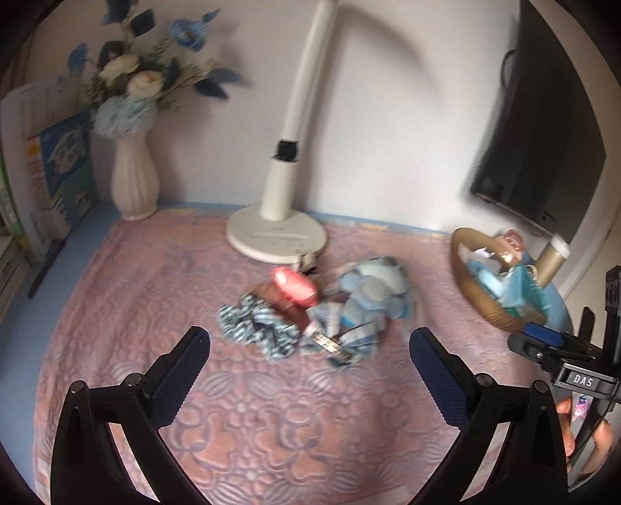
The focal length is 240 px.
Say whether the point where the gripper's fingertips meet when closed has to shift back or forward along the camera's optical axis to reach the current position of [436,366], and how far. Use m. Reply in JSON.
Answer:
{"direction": "back", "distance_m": 0.055}

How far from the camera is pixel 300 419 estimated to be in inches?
7.08

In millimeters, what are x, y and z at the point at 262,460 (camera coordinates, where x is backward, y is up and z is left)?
(-143, -165, 37)

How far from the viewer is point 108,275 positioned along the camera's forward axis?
22.9 cm

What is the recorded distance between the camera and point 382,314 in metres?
0.252

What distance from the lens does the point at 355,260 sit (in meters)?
0.370

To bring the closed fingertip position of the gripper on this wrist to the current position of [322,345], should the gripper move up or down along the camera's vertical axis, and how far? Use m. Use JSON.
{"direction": "down", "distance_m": 0.053}

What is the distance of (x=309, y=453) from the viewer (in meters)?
0.156

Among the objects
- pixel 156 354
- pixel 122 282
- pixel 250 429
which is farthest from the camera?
pixel 122 282

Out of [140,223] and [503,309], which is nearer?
[503,309]

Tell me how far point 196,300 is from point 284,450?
0.182m

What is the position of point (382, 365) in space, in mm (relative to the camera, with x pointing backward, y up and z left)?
(-240, -118, -84)

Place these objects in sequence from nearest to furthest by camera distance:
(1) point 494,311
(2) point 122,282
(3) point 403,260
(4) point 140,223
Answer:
(2) point 122,282, (1) point 494,311, (4) point 140,223, (3) point 403,260

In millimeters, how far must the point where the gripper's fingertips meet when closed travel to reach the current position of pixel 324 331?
116

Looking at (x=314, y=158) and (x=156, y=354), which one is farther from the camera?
(x=314, y=158)

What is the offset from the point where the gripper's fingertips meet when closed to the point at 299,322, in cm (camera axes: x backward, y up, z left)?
(-10.9, -2.9, 0.9)

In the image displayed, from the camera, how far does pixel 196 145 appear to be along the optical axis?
1.149 ft

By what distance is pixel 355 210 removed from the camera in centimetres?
49.7

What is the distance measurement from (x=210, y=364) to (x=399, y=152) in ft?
1.542

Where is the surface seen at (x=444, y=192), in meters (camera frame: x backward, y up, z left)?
(-0.490, 0.163, -0.327)

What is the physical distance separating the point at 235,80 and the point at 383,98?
10.06 inches

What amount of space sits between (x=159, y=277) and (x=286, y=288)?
0.535 feet

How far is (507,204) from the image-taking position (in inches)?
15.52

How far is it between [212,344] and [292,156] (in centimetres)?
27.8

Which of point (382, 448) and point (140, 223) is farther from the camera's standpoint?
point (140, 223)

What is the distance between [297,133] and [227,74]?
15.9cm

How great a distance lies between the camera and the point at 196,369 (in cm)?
8.6
